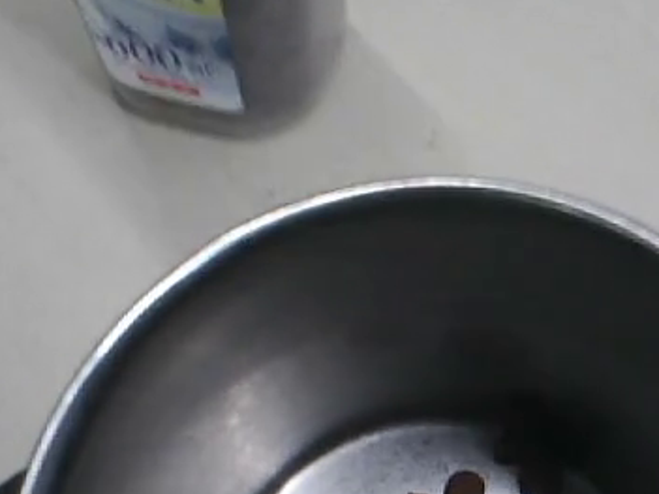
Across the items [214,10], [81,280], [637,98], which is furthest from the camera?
[637,98]

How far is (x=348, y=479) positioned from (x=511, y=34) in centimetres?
20.4

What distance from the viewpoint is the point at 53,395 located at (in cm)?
23.0

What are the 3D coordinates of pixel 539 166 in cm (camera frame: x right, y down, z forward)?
(6.1, -2.3, 26.5)

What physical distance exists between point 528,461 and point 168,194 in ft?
0.536

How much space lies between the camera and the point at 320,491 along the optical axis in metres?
0.115

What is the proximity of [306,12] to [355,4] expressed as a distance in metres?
0.065

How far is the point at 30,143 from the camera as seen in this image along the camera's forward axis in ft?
0.866

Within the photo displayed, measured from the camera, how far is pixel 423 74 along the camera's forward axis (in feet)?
0.920

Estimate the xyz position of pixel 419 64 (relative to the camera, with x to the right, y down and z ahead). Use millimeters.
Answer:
(27, -55, 282)

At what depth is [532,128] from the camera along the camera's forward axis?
0.890ft

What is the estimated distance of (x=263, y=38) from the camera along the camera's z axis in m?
0.225

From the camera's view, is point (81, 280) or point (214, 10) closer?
point (214, 10)

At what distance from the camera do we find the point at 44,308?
241 mm

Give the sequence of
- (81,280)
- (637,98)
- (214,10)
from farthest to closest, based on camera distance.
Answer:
(637,98) → (81,280) → (214,10)

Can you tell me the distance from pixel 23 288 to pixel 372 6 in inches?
5.27

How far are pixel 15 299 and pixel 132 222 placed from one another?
0.114 ft

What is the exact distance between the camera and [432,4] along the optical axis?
0.293 m

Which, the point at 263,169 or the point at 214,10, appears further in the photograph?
the point at 263,169

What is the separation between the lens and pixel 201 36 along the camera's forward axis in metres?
0.220

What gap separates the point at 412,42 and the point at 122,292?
116 mm

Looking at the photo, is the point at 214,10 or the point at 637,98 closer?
the point at 214,10

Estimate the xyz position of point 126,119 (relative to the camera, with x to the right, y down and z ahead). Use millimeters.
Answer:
(-57, -36, 268)
